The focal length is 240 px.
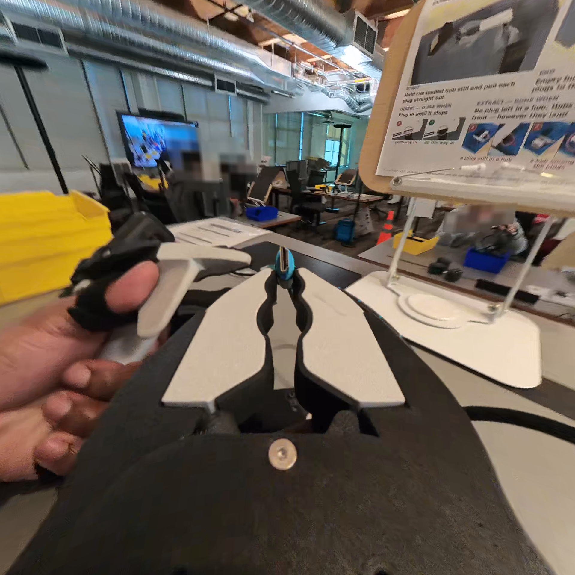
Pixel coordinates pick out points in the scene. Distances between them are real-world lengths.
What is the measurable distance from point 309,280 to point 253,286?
0.027 meters

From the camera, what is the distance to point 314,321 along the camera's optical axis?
9.1 centimetres

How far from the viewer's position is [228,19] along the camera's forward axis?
420.9cm

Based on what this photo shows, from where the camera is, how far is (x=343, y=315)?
0.093m

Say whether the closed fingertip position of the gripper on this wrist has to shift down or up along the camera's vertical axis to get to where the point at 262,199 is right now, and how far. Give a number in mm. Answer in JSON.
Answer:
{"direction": "up", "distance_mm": 1025}

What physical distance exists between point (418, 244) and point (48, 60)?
277.72 inches

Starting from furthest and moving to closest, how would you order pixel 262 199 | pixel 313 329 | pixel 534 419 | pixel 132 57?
pixel 132 57 > pixel 262 199 > pixel 534 419 > pixel 313 329

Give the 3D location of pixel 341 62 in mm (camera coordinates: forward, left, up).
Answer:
(4924, -1109, 4588)

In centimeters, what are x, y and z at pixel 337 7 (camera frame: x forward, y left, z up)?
(356.3, -73.2, 414.2)

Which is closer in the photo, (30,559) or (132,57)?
(30,559)

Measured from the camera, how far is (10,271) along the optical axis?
0.306m

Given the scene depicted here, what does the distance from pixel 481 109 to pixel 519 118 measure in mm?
39

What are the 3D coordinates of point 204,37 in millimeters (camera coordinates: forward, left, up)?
(3974, 1364, 4116)

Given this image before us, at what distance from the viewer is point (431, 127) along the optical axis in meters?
0.310

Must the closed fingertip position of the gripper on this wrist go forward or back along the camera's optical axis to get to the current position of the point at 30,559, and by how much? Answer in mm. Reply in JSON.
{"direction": "back", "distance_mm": 104}

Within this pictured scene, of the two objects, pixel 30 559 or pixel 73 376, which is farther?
pixel 73 376

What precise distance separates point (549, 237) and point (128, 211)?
4.422 meters

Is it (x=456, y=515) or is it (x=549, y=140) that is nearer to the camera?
(x=456, y=515)

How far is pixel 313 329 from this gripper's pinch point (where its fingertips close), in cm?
6.3

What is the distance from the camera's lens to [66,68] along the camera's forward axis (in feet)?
15.124

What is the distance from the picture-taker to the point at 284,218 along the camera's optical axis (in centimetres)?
269.3

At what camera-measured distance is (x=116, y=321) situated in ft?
0.478

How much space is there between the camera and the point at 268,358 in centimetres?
7.6

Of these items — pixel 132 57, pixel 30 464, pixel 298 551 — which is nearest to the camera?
pixel 298 551

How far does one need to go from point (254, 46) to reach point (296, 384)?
21.406 feet

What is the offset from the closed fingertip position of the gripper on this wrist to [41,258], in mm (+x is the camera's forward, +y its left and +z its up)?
(178, 327, 31)

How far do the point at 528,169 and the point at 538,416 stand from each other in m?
0.249
